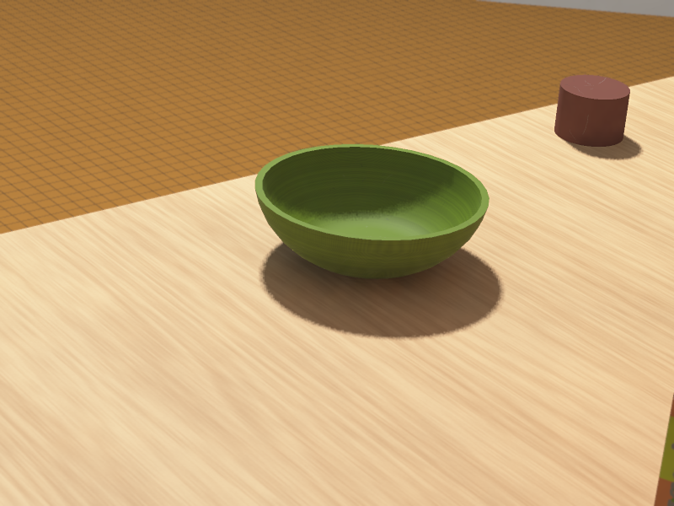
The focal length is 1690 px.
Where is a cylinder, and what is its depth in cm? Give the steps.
Position in the image: (591, 110)
Edge pixels: (557, 105), (626, 115)
Apparent span = sqrt((626 - 557)^2 + (115 - 105)^2) = 70 px
True span ≈ 3.4 cm
Depth = focal length * true span / apparent span = 1690 * 3.4 / 70 = 82.1 cm
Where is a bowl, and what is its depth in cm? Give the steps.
Position in the image: (370, 207)
Edge pixels: (259, 203), (482, 219)
Apparent span = sqrt((482 - 259)^2 + (219 - 203)^2) = 224 px
True span ≈ 8.8 cm
Depth = focal length * true span / apparent span = 1690 * 8.8 / 224 = 66.4 cm
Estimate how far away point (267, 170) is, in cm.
69.3
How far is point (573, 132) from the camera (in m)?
0.821
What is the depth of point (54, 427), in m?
0.563
